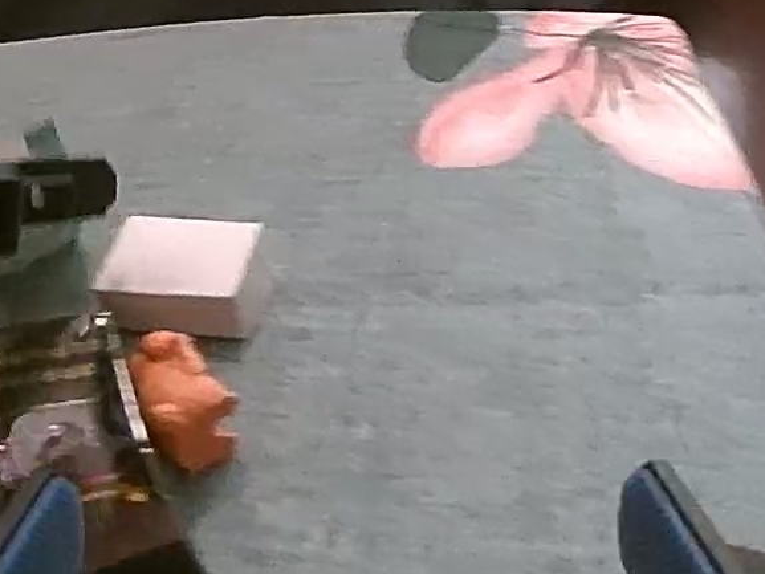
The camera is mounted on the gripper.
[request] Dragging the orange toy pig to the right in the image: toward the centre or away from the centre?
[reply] toward the centre
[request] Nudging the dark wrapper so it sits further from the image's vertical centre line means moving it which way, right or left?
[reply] left
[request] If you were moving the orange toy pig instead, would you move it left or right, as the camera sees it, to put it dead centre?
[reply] right
